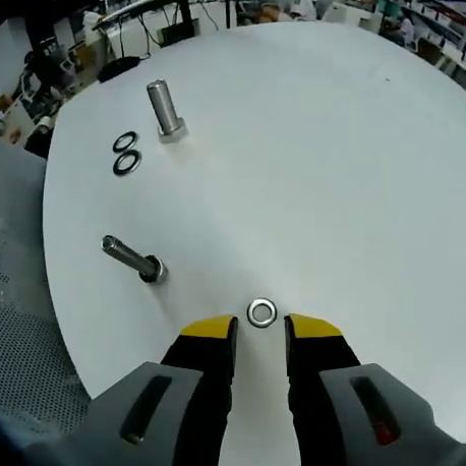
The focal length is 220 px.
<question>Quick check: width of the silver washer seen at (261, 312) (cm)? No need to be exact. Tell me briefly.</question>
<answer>Approximately 2 cm.</answer>
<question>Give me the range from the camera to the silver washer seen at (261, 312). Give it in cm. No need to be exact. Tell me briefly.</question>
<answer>Roughly 13 cm from the viewpoint.</answer>
